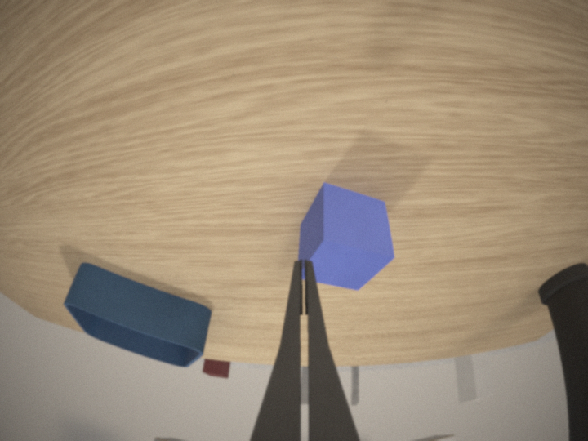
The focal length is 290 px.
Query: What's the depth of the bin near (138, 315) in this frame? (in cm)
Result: approx. 31.7 centimeters
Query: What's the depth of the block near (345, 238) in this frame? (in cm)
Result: approx. 16.6 centimeters
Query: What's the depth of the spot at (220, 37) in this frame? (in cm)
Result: approx. 12.0 centimeters
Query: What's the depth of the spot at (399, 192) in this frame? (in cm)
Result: approx. 19.2 centimeters
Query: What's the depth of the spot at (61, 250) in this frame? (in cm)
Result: approx. 30.4 centimeters
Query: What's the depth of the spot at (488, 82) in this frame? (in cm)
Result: approx. 12.2 centimeters
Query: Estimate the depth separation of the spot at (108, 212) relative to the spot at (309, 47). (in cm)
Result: approx. 10.9 centimeters
